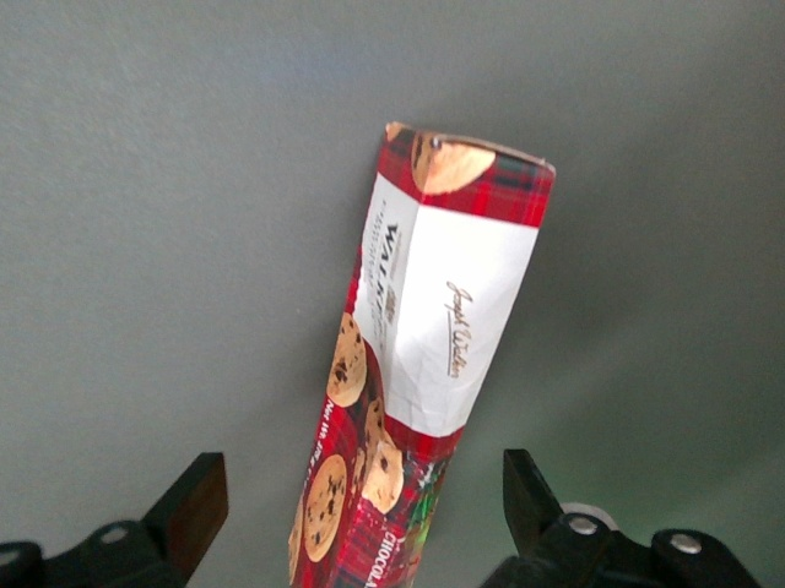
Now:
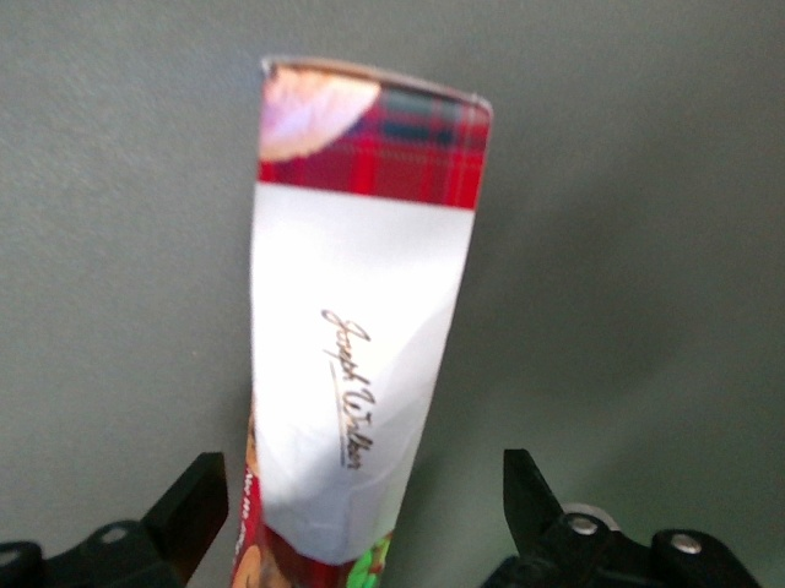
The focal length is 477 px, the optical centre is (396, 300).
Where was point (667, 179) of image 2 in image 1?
[655, 203]
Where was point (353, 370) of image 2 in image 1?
[461, 318]
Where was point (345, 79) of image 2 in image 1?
[477, 149]
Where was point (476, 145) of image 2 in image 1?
[544, 191]
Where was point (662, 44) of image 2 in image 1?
[659, 104]
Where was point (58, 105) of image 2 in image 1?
[226, 124]
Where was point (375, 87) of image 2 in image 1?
[493, 155]
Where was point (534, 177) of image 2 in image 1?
[557, 195]
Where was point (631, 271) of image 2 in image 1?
[622, 270]
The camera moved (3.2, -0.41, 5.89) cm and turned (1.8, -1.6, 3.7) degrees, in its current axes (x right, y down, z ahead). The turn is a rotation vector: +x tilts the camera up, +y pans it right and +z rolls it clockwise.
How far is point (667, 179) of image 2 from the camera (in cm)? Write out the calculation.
In image 1: (655, 203)
Lens distortion: small
Without the rotation = (655, 203) rotated by (-1.8, 1.6, -3.7) degrees = (664, 200)
Disparity in y = 200 - 179 = 21 px
Pixels from centre = 200 - 300 = -100 px
Depth = (focal length · move down - pixels from centre · move ahead) / disparity = (477 · (-0.41) - (-100) · 5.89) / 21 = (-195.57 - (-589)) / 21 = 393.43 / 21 = 18.7 cm
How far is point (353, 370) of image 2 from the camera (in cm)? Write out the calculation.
In image 1: (461, 318)
Lens distortion: small
Without the rotation = (461, 318) rotated by (-1.8, 1.6, -3.7) degrees = (476, 328)
Disparity in x = 476 - 353 = 123 px
Pixels from centre = 476 - 396 = 80 px
Depth = (focal length · move right - pixels from centre · move ahead) / disparity = (477 · 3.2 - 80 · 5.89) / 123 = (1526.4 - 471.2) / 123 = 1055.2 / 123 = 8.6 cm
